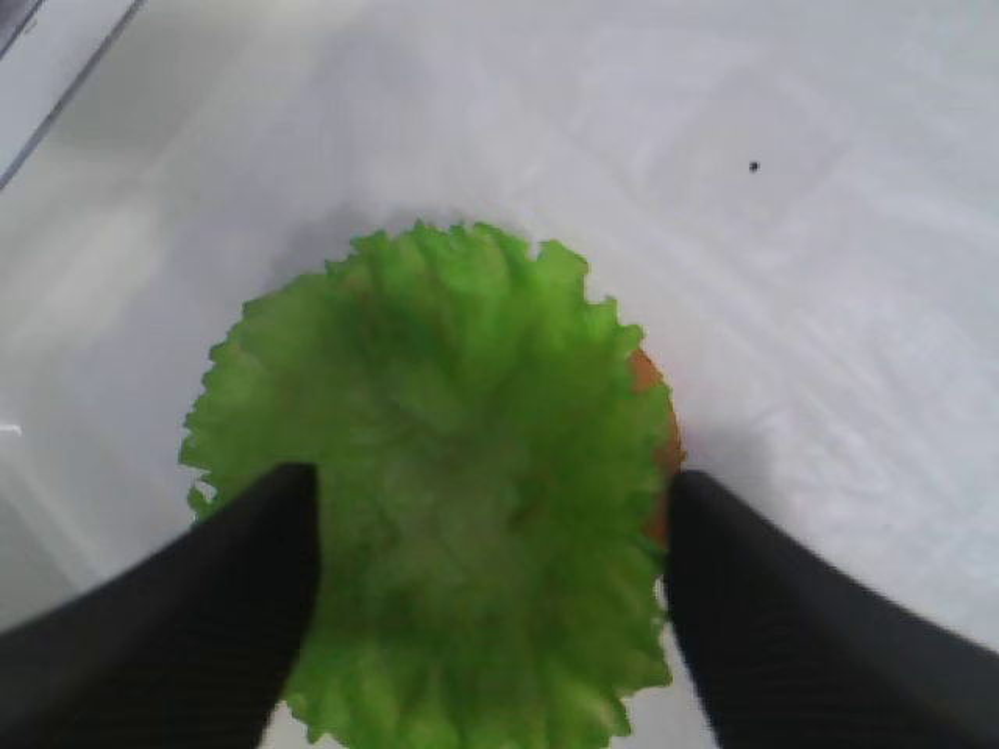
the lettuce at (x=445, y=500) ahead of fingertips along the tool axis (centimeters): 1.4
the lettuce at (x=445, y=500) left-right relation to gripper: left
